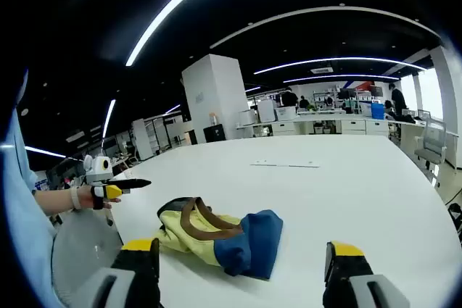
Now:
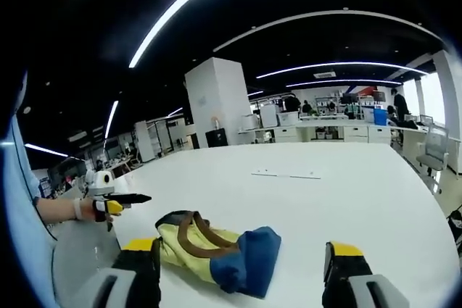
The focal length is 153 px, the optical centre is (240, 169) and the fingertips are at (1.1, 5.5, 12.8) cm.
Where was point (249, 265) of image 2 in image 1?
[253, 246]
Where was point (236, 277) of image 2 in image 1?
[241, 258]
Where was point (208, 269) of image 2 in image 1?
[212, 251]
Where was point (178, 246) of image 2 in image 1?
[180, 230]
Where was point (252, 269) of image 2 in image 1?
[256, 250]
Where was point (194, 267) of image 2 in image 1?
[198, 250]
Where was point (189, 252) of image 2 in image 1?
[192, 236]
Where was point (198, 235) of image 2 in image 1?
[201, 220]
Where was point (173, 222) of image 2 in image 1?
[175, 209]
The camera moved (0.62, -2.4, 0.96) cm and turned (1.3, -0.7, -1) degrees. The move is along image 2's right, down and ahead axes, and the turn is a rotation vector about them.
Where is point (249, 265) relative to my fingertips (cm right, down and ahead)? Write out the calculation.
In image 1: (253, 246)
Lens distortion: too large to triangulate
Depth ≈ 21.0 cm
Right of the camera ≈ 1.4 cm
Down from the camera ≈ 15.3 cm
From the fingertips = (right, down, depth) - fingertips = (1.4, 15.3, 21.0) - (1.1, 5.5, 12.8) = (0.3, 9.8, 8.2) cm
Between the fingers? no
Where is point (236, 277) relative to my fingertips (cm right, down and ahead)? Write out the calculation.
In image 1: (241, 258)
Lens distortion: too large to triangulate
Depth ≈ 17.2 cm
Right of the camera ≈ -0.5 cm
Down from the camera ≈ 14.8 cm
From the fingertips = (right, down, depth) - fingertips = (-0.5, 14.8, 17.2) - (1.1, 5.5, 12.8) = (-1.6, 9.3, 4.4) cm
Between the fingers? no
